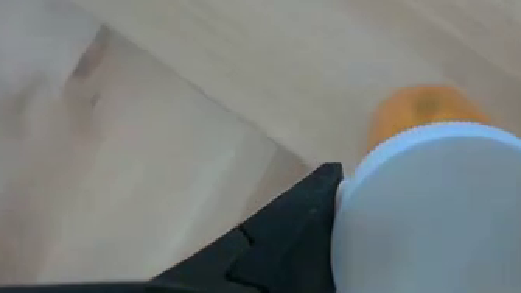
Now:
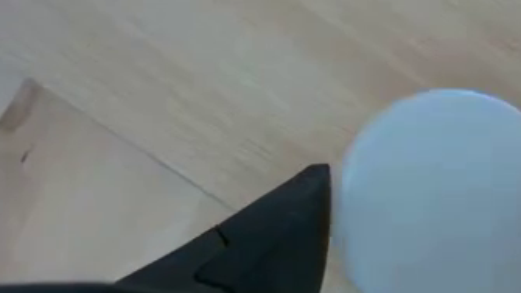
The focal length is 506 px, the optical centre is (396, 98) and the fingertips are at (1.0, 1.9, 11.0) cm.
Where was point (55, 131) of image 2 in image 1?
[127, 70]
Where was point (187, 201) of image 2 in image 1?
[234, 136]
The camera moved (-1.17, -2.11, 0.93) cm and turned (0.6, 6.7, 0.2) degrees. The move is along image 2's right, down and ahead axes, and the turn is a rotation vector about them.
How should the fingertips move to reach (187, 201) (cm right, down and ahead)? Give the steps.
Match in image 1: (234, 136)
Lens distortion: small
With the camera's turn undone = (234, 136) rotated by (-0.6, -6.7, -0.2) degrees = (166, 144)
Shift in y = 144 − 201 = -57 px
Pixels from centre = 144 − 98 = 46 px
Depth = (focal length × move down − pixels from centre × move ahead) / shift = (506 × (-2.11) − 46 × 0.93) / (-57) = (-1067.66 − 42.78) / (-57) = -1110.44 / (-57) = 19.5 cm
Right of the camera = (x − centre x) × depth / focal length = (187 − 396) × 19.5 / 506 = -8.1 cm
Down from the camera = (y − centre y) × depth / focal length = (201 − 98) × 19.5 / 506 = 4.0 cm
From the fingertips = (right, down, depth) − fingertips = (-8.1, 4.0, 19.5) − (1.0, 1.9, 11.0) = (-9.1, 2.1, 8.5) cm
Between the fingers? no
